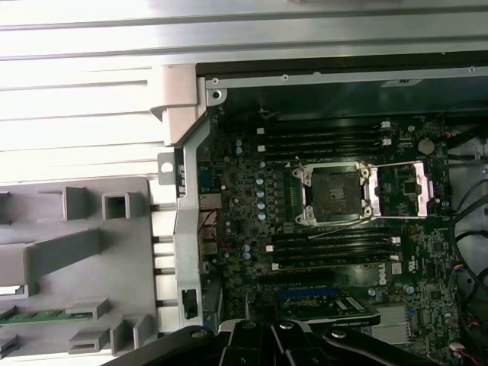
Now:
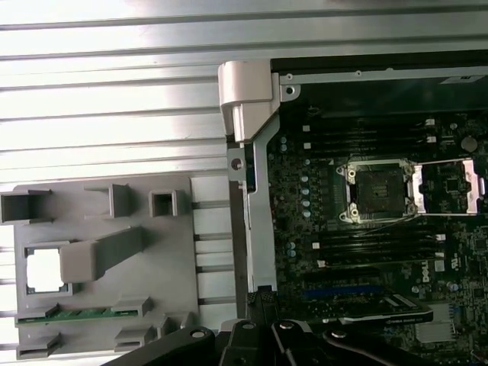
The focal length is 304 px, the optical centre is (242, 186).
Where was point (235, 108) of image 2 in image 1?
[164, 113]
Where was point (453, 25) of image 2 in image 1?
[413, 28]
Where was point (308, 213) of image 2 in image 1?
[263, 216]
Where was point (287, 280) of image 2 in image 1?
[242, 282]
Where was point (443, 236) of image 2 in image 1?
[398, 239]
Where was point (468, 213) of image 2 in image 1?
[419, 216]
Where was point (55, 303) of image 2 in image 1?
[12, 305]
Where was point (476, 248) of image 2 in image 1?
[433, 250]
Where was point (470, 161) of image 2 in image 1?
[420, 164]
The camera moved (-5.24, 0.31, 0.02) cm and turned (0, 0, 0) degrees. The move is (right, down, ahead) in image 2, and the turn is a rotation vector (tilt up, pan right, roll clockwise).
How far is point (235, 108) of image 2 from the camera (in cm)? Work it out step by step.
Match in image 1: (164, 113)
Lens distortion: small
Without the rotation = (164, 113) rotated by (0, 0, 0) degrees = (164, 113)
Parallax in x = 164 − 235 = -71 px
Pixels from centre = 164 − 242 = -78 px
Depth = (focal length × move right − pixels from centre × move ahead) / parallax = (304 × (-5.24) − (-78) × 0.02) / (-71) = (-1592.96 − (-1.56)) / (-71) = -1591.4 / (-71) = 22.4 cm
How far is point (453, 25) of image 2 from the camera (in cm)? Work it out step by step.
Match in image 1: (413, 28)
Lens distortion: small
Without the rotation = (413, 28) rotated by (0, 0, 0) degrees = (413, 28)
Parallax in x = 413 − 453 = -40 px
Pixels from centre = 413 − 242 = 171 px
Depth = (focal length × move right − pixels from centre × move ahead) / parallax = (304 × (-5.24) − 171 × 0.02) / (-40) = (-1592.96 − 3.42) / (-40) = -1596.38 / (-40) = 39.9 cm
